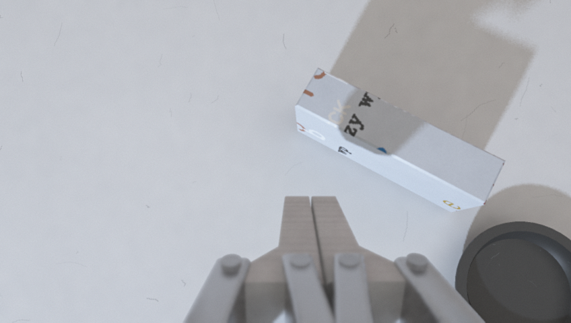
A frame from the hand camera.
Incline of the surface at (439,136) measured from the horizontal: 0°
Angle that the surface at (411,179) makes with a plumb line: 0°
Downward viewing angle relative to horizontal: 77°
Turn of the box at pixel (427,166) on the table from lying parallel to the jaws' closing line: 30°
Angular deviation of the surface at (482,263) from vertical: 90°
